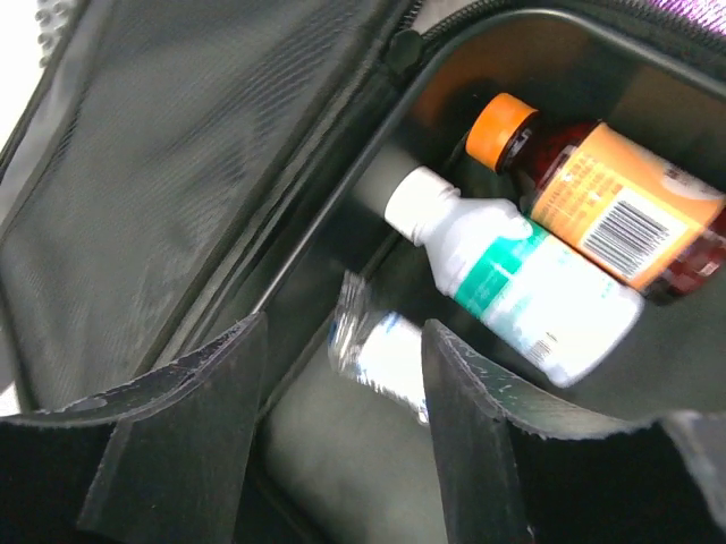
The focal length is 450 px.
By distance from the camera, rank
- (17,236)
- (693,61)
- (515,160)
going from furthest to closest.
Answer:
1. (17,236)
2. (515,160)
3. (693,61)

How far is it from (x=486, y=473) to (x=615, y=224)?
0.116 m

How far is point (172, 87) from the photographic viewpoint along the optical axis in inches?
7.69

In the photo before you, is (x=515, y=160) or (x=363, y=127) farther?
(x=515, y=160)

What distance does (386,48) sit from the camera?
0.470 ft

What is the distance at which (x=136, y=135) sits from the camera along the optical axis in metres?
0.204

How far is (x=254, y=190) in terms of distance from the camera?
0.145 meters

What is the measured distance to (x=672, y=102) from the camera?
13.1cm

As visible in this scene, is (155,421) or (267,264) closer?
(155,421)

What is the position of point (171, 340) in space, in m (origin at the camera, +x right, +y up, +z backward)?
(-0.067, -0.023, -0.155)

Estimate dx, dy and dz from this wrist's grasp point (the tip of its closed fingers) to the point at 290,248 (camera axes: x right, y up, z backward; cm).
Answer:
(-1.9, 2.7, -1.0)

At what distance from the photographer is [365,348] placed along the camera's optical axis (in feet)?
0.662

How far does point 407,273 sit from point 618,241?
3.72 inches

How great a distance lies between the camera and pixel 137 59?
0.693 feet

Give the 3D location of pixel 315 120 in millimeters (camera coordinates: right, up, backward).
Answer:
(-15, 51, -147)

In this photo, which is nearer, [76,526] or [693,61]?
[76,526]

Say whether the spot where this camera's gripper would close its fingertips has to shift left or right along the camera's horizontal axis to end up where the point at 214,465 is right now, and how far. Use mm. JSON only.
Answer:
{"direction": "left", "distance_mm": 27}

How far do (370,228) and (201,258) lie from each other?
74mm

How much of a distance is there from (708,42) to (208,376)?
0.489 feet

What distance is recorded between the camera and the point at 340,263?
19.6 cm

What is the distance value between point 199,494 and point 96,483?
0.124ft

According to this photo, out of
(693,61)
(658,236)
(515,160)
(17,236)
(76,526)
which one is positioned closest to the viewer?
(76,526)

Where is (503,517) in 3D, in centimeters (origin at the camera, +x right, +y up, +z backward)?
(2.2, -3.8, -6.9)

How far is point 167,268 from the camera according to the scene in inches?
6.41

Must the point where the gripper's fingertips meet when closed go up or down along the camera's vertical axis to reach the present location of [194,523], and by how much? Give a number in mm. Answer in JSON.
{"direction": "down", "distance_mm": 31}

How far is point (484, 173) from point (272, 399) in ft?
0.519

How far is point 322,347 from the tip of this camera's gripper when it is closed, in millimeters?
87
